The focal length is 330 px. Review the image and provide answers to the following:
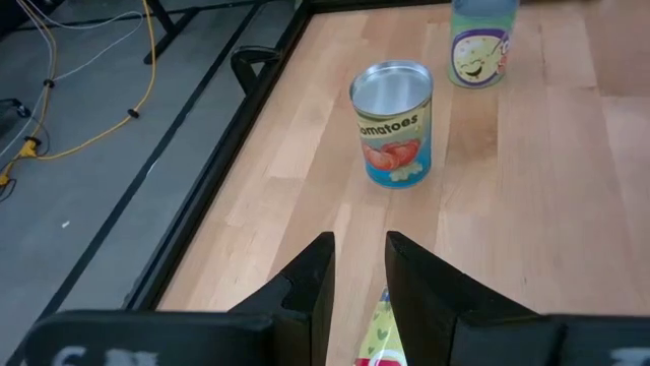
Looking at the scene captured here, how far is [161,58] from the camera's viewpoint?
8.170ft

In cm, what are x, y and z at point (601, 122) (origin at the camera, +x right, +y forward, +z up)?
(26.9, 31.9, 6.3)

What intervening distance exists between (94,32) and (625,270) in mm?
4072

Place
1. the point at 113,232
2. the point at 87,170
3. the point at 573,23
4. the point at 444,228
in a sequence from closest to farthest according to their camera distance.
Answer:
1. the point at 444,228
2. the point at 573,23
3. the point at 113,232
4. the point at 87,170

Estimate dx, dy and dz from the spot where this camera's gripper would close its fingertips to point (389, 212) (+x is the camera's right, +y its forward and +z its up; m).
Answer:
(0.049, 0.207, -0.007)

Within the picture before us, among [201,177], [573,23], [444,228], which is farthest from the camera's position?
[573,23]

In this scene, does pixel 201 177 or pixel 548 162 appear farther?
pixel 201 177

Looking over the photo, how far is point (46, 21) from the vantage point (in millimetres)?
3485

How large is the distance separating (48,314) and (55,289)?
11.4cm

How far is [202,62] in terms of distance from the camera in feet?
7.570

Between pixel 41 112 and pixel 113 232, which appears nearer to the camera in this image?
pixel 113 232

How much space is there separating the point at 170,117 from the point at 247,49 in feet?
5.800

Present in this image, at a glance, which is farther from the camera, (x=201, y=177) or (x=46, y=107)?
(x=46, y=107)

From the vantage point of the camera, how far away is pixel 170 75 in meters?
2.310

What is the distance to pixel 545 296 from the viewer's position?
246 mm

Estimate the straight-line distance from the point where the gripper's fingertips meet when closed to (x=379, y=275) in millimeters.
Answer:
188

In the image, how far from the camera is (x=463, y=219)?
0.296 meters

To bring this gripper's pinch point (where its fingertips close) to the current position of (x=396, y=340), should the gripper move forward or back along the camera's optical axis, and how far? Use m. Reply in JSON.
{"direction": "forward", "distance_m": 0.093}

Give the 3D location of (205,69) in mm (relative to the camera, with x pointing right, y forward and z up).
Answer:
(-839, 2244, 800)

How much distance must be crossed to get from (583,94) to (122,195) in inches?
75.82

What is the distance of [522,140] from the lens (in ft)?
1.076

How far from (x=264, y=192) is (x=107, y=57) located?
3153 millimetres

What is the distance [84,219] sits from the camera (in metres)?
1.679

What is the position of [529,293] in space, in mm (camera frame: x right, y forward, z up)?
(155, 250, -82)

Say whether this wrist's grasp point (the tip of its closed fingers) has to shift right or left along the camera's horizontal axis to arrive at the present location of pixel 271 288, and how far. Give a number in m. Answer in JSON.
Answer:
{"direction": "left", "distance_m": 0.022}

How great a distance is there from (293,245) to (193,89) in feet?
6.936

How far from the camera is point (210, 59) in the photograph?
2309 millimetres
